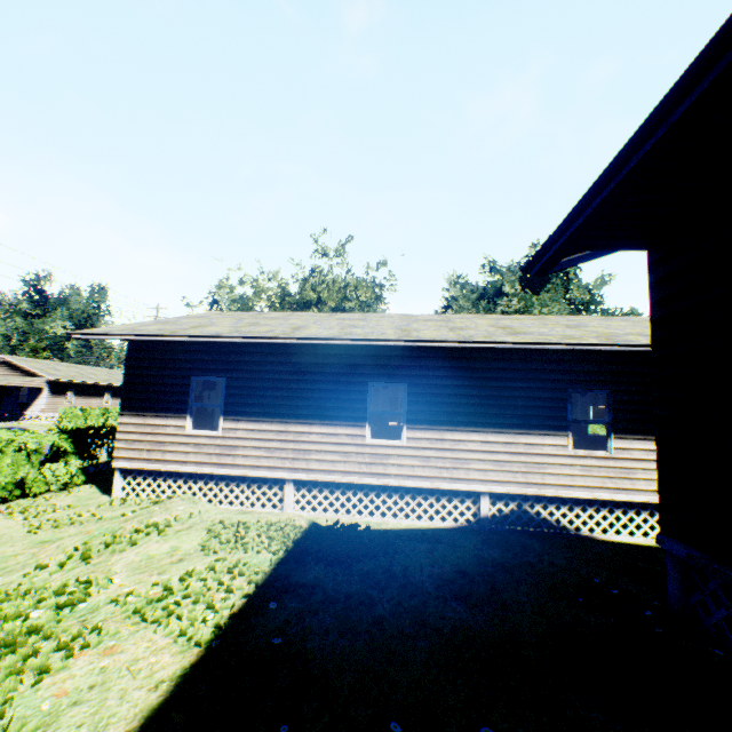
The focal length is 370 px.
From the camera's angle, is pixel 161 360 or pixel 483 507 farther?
pixel 161 360

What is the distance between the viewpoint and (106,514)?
845 centimetres

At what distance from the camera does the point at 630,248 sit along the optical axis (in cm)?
459

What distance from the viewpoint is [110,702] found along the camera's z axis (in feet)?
8.24

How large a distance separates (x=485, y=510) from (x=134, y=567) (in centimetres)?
743

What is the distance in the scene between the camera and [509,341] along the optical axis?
8164mm

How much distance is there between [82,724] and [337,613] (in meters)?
2.06

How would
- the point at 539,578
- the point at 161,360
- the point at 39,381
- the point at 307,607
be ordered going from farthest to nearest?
the point at 39,381
the point at 161,360
the point at 539,578
the point at 307,607

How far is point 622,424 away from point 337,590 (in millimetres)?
8199

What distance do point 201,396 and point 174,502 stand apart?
7.06m

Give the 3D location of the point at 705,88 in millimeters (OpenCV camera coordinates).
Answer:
(2041, -1670, 2203)

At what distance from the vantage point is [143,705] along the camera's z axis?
250 centimetres

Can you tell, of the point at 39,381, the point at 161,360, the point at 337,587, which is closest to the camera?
the point at 337,587

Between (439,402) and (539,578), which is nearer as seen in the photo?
(539,578)

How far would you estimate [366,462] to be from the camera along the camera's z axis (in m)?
9.50

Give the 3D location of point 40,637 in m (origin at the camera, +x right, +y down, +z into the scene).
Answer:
(-2.75, 2.29, 3.09)

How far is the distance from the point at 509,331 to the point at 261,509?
820cm

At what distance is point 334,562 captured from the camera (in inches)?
193

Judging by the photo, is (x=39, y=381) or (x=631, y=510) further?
(x=39, y=381)

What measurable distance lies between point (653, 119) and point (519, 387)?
24.1 feet

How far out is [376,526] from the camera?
8.94 m

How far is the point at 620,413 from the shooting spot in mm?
8961

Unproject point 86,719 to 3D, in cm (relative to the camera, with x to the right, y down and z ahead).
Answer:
(-181, 229, 237)
